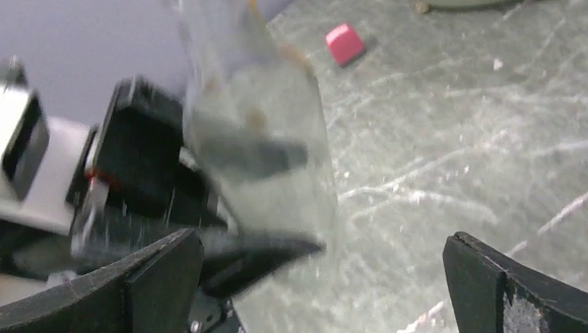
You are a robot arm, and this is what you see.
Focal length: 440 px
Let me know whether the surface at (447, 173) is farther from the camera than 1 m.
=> No.
